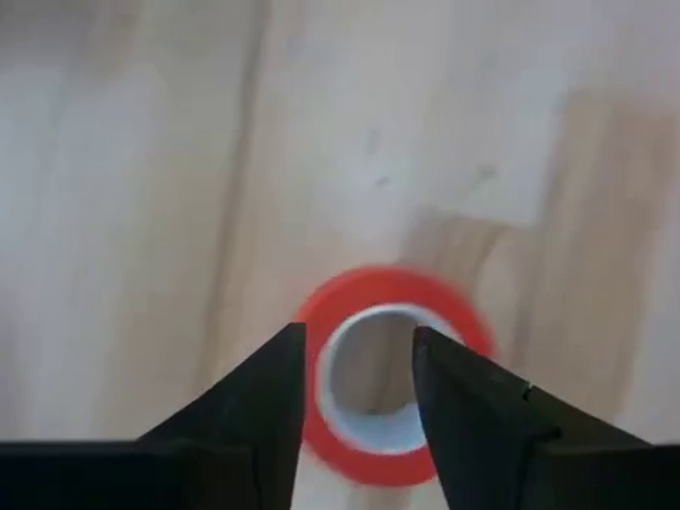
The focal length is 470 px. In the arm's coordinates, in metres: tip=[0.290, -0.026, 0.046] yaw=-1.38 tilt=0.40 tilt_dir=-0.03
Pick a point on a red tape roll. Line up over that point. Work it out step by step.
Red tape roll: pixel (386, 378)
Going straight down, the gripper lands at: (349, 336)
Error right in the picture ≈ 0.016 m
Error up in the picture ≈ -0.016 m
Picture right, in the arm's axes = (cos(yaw), sin(yaw)) = (cos(-1.38), sin(-1.38)) = (0.190, -0.982)
Picture up, in the arm's axes = (-sin(yaw), cos(yaw)) = (0.982, 0.190)
Move = error right * picture right + error up * picture up = 0.016 * (0.190, -0.982) + (-0.016) * (0.982, 0.190) = (-0.013, -0.019) m
Target = tip + move = (0.290, -0.026) + (-0.013, -0.019) = (0.277, -0.045) m
Length of the move = sqrt((-0.013)^2 + (-0.019)^2) = 0.023 m
Lined up to begin with (within 0.02 m)? 0.023 >= 0.02, so no
